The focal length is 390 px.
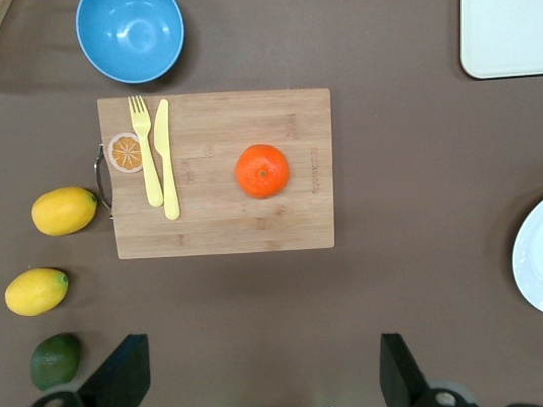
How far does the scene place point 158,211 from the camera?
23.28 inches

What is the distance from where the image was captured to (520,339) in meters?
0.644

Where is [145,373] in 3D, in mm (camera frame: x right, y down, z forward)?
(-48, 64, 152)

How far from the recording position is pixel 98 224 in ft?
2.001

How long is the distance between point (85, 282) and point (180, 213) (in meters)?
0.194

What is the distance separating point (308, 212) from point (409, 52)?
27.7cm

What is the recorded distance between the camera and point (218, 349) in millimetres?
650

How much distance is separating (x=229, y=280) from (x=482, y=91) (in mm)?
482

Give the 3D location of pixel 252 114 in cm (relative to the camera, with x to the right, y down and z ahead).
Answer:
(-2.6, -12.7, 56.3)

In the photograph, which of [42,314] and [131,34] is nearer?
[131,34]

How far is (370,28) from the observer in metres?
0.549

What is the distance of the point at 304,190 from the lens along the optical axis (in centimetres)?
58.4

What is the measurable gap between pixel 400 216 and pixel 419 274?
0.104 meters

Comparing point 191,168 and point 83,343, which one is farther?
point 83,343

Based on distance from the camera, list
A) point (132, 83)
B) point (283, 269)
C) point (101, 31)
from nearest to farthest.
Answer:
point (101, 31), point (132, 83), point (283, 269)

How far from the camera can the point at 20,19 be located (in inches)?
21.73

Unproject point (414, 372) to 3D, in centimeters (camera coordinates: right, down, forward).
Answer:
(4.4, 5.1, 11.8)

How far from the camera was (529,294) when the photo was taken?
0.606 meters

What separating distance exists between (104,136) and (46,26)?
170 millimetres

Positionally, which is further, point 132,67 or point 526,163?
point 526,163

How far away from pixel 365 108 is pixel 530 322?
1.496ft

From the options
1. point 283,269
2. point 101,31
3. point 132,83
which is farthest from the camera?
point 283,269

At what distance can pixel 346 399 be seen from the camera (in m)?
0.668
